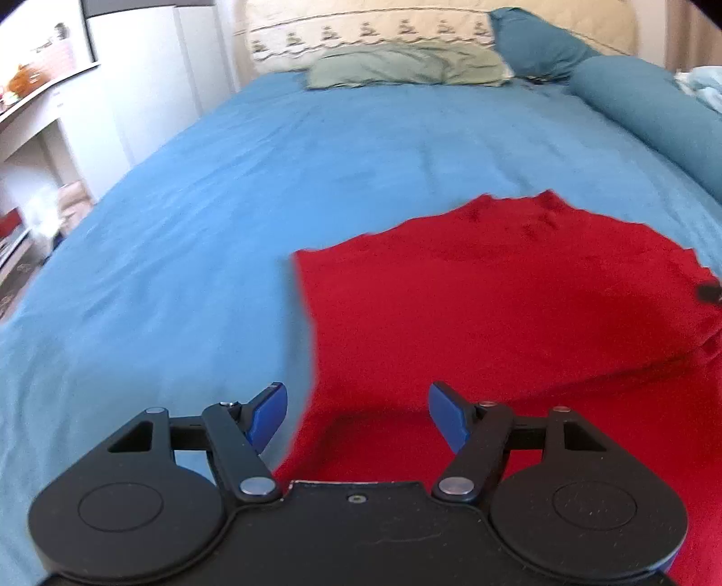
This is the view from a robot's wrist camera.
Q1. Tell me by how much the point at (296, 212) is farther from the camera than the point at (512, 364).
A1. approx. 15.3cm

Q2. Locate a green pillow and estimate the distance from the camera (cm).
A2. (406, 67), 79.1cm

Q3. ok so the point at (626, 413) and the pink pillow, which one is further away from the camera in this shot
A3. can't see any pink pillow

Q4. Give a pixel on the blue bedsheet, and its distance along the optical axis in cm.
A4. (225, 203), 36.7cm

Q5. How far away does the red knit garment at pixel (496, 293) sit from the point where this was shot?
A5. approx. 22.7cm

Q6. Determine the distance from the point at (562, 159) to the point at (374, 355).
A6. approx. 47.5cm

